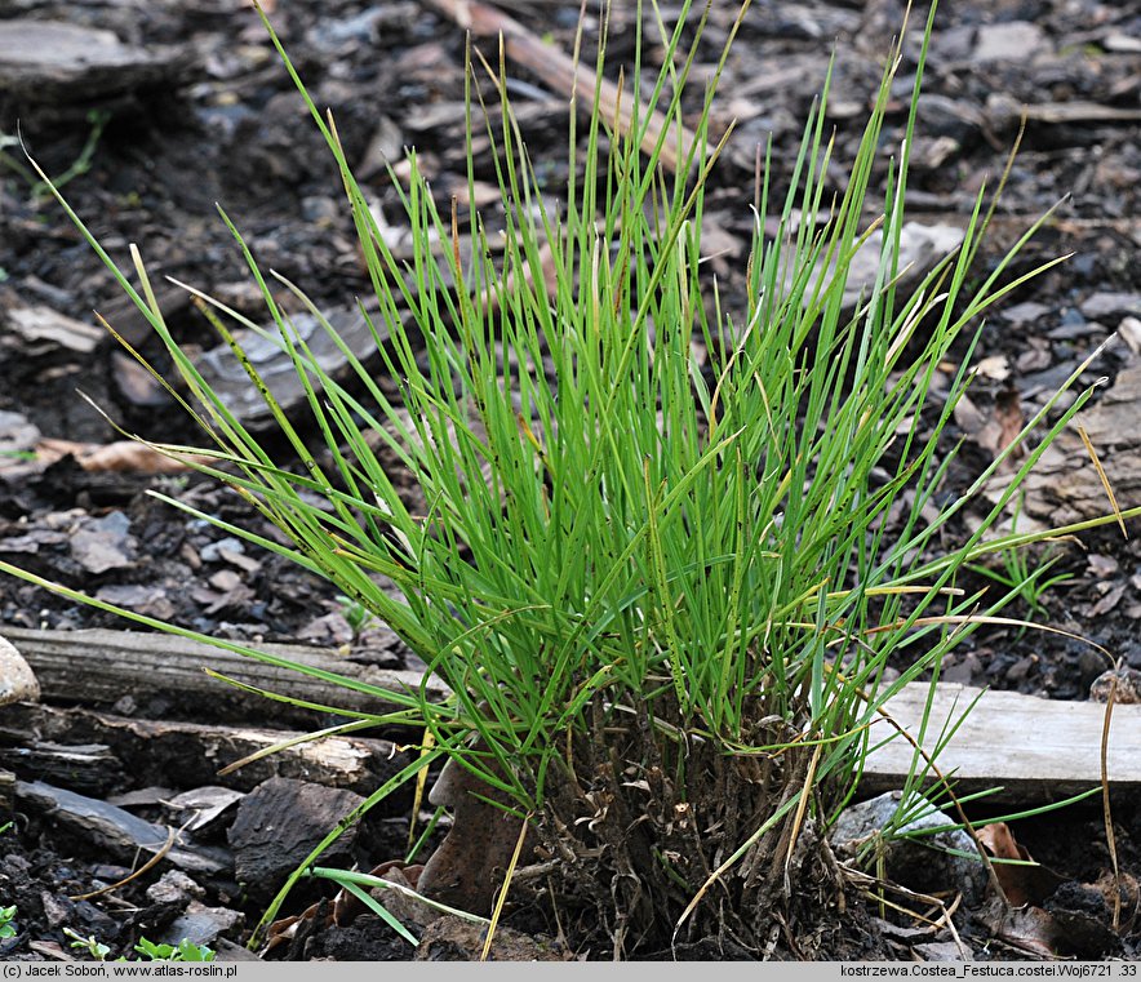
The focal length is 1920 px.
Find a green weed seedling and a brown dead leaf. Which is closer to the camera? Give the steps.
Green weed seedling: at (173, 951), depth ≈ 44.7 cm
Brown dead leaf: at (112, 457), depth ≈ 69.6 cm
Comparison: 44.7 < 69.6
Closer: green weed seedling
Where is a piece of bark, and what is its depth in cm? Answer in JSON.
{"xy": [187, 679], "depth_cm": 54.5}
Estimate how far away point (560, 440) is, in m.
0.408
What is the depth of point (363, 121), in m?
0.943
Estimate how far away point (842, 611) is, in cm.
43.2
